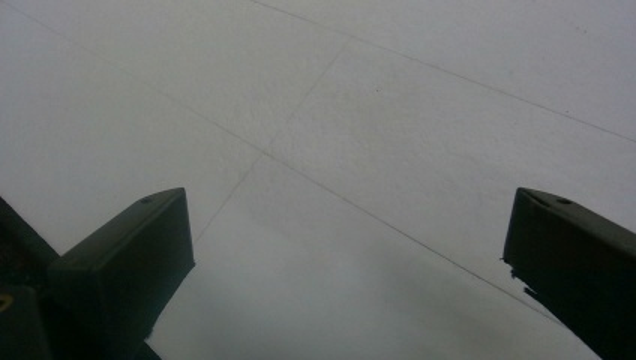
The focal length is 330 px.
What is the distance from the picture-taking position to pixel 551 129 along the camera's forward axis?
160 mm

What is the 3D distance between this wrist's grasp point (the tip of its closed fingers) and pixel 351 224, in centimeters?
5.0

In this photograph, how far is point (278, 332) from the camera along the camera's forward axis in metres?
0.15

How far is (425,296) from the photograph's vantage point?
0.14m

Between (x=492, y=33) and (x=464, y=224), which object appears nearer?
(x=464, y=224)

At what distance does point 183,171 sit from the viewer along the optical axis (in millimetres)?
187

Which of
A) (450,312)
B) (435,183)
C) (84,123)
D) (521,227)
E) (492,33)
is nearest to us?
(521,227)

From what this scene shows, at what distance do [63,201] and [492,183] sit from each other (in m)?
0.24

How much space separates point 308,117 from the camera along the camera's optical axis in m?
0.19

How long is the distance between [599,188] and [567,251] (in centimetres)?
10.6

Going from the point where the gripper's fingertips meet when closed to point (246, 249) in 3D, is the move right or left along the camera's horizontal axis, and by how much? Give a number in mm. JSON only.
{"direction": "left", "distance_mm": 44}

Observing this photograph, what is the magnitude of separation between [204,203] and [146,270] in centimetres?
11.0

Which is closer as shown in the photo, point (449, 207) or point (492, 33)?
point (449, 207)

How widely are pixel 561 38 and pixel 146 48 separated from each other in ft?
0.86

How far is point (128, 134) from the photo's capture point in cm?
20.5

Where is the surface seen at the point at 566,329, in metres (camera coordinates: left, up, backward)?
(-0.099, -0.060, -0.129)

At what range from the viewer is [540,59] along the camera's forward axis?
0.18m

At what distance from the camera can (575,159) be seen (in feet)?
0.50

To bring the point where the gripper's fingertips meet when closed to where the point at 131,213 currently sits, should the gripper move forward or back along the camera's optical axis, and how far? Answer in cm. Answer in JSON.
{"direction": "back", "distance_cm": 3.8}

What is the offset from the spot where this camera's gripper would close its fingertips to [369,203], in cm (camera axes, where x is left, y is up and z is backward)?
(-1.7, -0.5, -5.0)

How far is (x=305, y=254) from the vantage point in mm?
158

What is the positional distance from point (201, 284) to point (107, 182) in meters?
0.09

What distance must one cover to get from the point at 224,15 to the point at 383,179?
167mm

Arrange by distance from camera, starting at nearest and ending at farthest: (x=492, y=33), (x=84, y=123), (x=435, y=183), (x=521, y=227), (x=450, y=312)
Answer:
(x=521, y=227) → (x=450, y=312) → (x=435, y=183) → (x=492, y=33) → (x=84, y=123)

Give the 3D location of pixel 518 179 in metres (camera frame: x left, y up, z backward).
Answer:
(-0.095, 0.000, -0.154)

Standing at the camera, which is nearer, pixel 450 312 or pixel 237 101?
pixel 450 312

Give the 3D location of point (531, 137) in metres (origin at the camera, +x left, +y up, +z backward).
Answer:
(-0.106, 0.021, -0.161)
